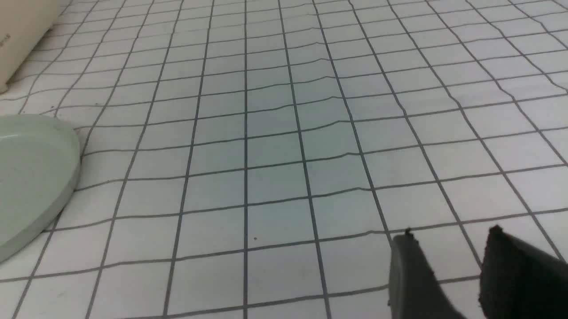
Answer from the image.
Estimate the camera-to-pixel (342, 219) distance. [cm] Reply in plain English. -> Roughly 27.4 cm from the viewpoint.
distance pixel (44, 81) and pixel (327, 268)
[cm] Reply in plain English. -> Roughly 40.4 cm in a straight line.
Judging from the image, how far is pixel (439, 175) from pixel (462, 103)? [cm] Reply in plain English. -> Around 9.4 cm.
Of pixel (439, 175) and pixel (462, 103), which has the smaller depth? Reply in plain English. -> Pretty sure it's pixel (439, 175).
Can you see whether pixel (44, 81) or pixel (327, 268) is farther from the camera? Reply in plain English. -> Pixel (44, 81) lies farther out.
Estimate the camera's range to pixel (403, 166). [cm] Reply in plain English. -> The depth is 30.4 cm.
